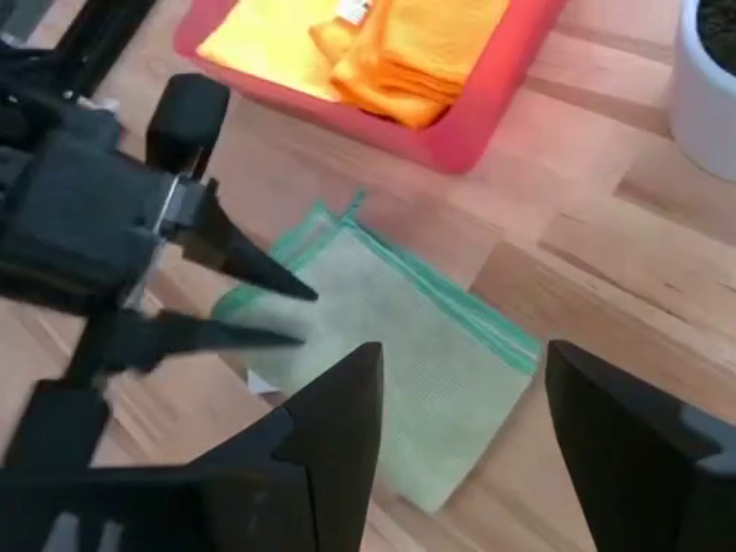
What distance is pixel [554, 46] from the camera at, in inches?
About 12.4 inches.
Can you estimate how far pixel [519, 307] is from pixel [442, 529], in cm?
About 12.9 centimetres.
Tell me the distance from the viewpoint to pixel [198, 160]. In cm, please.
About 25.9 centimetres.
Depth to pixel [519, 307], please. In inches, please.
About 10.9 inches.
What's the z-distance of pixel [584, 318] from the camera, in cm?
About 25.9 centimetres.
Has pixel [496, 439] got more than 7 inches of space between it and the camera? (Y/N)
Y.
